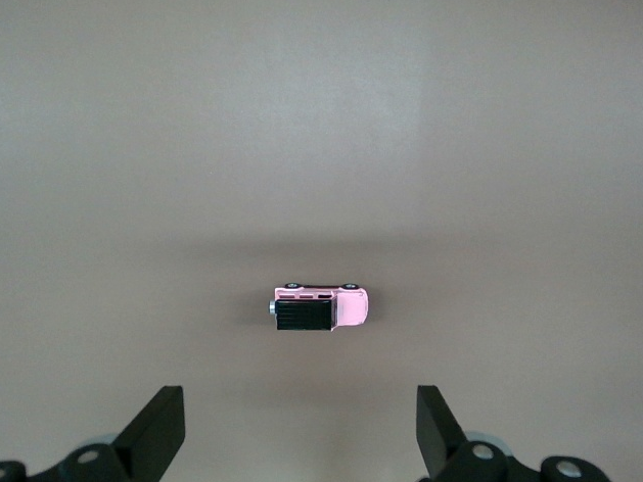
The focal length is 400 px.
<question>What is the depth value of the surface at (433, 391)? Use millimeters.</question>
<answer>Approx. 161 mm</answer>
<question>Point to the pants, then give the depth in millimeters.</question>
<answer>Not in the image</answer>
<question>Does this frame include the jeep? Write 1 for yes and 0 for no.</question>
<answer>1</answer>
